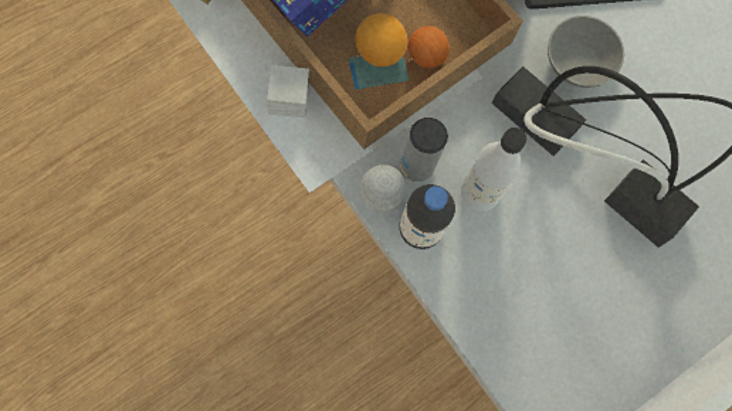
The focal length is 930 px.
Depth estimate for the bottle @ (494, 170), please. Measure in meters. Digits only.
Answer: 1.25
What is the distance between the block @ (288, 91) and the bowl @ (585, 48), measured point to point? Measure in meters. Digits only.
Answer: 0.48
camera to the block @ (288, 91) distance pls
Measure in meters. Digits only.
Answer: 1.37
